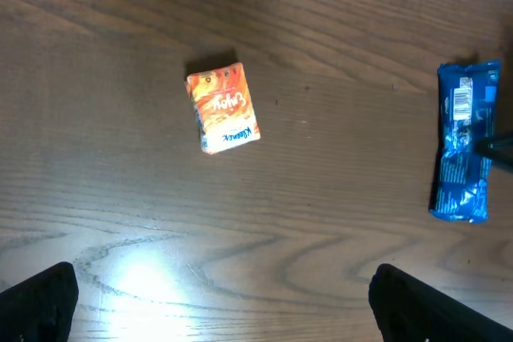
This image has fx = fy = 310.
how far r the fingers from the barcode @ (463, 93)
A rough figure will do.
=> 0.40 metres.
